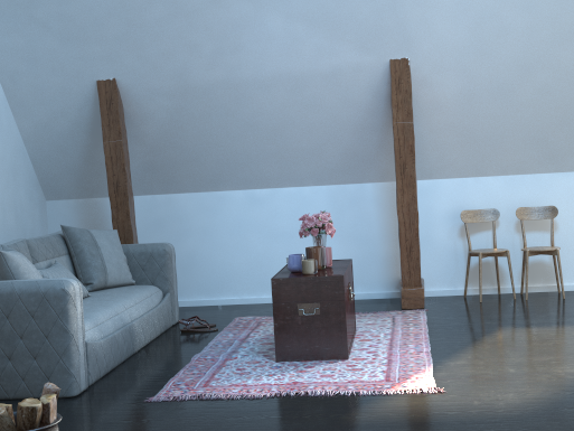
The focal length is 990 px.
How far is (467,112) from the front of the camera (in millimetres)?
7555

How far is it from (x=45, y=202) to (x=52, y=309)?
343 centimetres

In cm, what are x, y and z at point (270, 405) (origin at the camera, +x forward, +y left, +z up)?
(478, 8, -91)

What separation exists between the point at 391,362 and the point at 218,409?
1242 millimetres

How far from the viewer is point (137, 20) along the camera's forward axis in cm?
713

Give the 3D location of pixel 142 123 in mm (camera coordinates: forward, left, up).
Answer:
(7798, 1137, 723)

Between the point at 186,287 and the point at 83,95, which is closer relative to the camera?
the point at 83,95

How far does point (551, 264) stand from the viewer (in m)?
7.98

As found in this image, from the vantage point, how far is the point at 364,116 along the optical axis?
7638 millimetres

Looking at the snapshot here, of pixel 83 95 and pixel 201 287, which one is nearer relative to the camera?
pixel 83 95

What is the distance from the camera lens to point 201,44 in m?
7.24

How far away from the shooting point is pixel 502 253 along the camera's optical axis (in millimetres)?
7702

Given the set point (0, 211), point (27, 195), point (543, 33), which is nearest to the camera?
point (543, 33)

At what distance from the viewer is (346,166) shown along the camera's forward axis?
315 inches

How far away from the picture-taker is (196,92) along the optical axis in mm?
7558

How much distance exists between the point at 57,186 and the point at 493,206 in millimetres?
3613

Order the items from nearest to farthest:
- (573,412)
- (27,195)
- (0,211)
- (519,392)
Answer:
(573,412) → (519,392) → (0,211) → (27,195)

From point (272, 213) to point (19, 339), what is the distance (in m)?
3.37

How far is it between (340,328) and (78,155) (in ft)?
10.7

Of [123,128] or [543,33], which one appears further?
[123,128]

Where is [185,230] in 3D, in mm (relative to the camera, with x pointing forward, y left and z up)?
(8315, 853, -121)

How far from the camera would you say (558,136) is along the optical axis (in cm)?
767

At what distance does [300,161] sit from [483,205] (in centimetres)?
152
